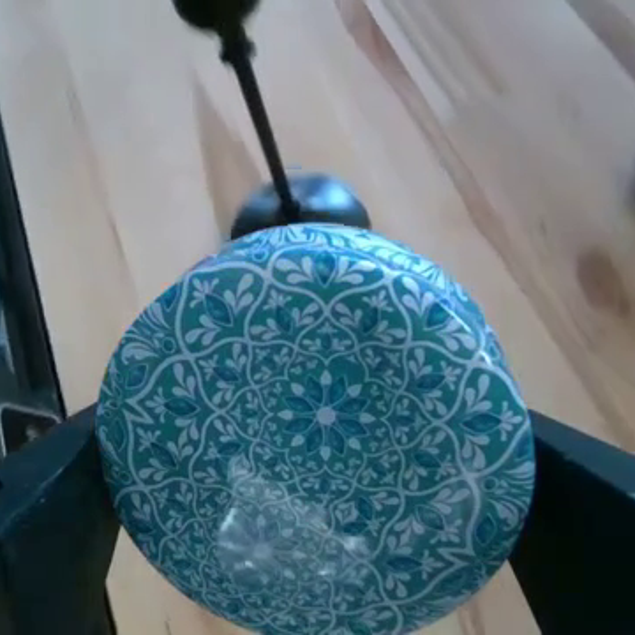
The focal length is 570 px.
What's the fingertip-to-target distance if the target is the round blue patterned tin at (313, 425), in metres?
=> approx. 0.034 m
